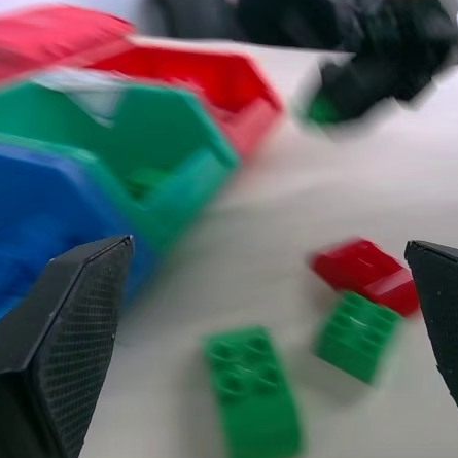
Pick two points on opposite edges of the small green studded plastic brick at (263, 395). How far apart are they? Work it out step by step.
Actual size ≈ 3.0 cm
Opposite edges: (219, 405), (290, 389)
Size in pixels = √((290 - 219)² + (405 - 389)²) = 73 px
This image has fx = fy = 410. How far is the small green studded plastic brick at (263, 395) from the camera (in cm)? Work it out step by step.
Depth = focal length · actual size / size in pixels = 410 · 3.0 / 73 = 16.8 cm
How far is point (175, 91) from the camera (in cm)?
29.3
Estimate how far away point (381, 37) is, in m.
0.239
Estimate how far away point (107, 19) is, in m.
0.604
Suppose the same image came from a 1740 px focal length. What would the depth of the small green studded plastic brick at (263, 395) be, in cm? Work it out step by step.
Depth = focal length · actual size / size in pixels = 1740 · 3.0 / 73 = 71.5 cm
